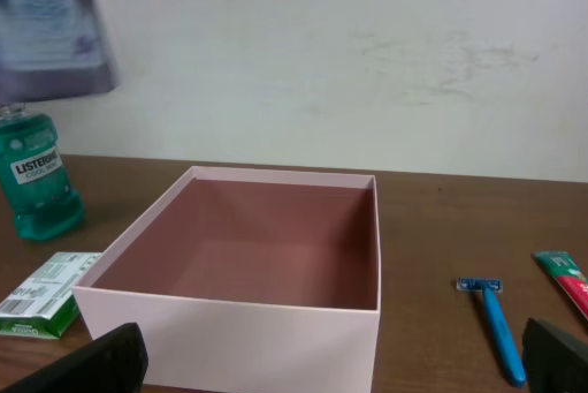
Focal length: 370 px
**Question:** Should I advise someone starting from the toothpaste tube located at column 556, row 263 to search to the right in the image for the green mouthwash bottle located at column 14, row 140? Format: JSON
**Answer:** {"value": "no"}

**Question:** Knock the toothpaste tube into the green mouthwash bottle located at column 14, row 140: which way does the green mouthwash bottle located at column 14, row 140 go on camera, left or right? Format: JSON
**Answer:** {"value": "left"}

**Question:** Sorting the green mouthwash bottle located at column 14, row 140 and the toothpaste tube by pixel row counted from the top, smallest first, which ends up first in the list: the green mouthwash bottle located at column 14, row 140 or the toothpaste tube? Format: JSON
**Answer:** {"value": "the green mouthwash bottle"}

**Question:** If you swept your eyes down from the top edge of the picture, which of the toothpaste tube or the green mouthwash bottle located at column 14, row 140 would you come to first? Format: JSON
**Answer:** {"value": "the green mouthwash bottle"}

